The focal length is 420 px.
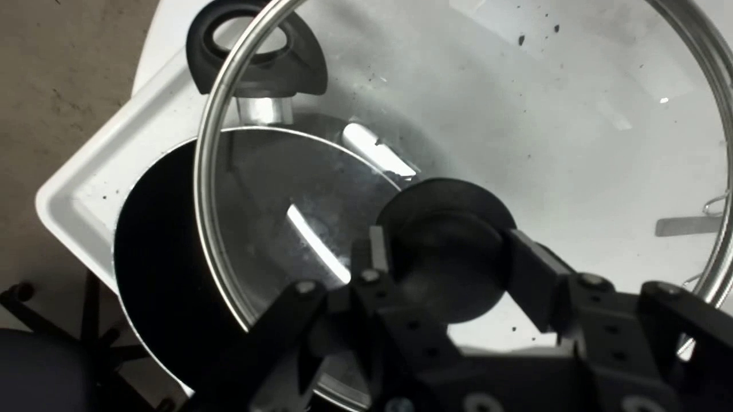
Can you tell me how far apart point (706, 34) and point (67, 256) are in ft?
5.402

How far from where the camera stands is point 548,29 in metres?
0.307

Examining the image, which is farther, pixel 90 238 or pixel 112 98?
pixel 112 98

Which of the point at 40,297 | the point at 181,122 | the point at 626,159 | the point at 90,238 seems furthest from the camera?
the point at 40,297

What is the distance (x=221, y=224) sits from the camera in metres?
0.234

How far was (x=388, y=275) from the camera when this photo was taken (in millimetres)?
128

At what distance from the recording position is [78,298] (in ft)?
4.684

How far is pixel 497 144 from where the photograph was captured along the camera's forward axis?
344 millimetres

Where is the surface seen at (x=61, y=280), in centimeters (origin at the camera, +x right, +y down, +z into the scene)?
(-101.8, 24.5, 140.4)

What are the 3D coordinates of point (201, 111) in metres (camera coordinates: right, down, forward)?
(-0.143, -0.084, 0.365)

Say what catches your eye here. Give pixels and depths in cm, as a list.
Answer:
- dark knob [452,274]: 15.4 cm

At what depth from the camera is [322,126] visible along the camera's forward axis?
1.176ft

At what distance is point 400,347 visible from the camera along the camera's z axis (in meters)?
0.090

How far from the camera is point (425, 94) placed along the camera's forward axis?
337 mm

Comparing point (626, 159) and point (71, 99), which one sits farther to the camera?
point (71, 99)

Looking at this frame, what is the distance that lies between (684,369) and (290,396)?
10.9 cm

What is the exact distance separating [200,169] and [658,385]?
20.8 centimetres

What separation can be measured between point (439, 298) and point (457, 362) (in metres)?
0.072
